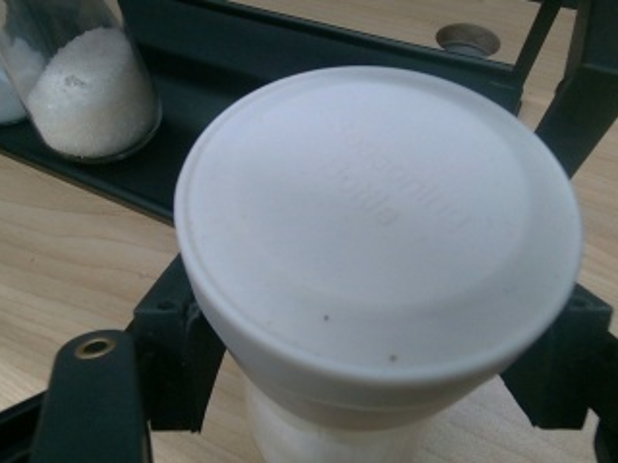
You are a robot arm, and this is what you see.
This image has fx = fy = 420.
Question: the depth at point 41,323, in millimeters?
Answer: approximately 177 mm

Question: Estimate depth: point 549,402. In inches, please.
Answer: approximately 2.8 in

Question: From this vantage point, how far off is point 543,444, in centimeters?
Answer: approximately 15.0 cm

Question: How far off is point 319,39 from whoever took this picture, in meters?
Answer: approximately 0.294 m

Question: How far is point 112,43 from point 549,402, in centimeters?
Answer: approximately 20.2 cm

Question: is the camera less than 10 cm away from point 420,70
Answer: no

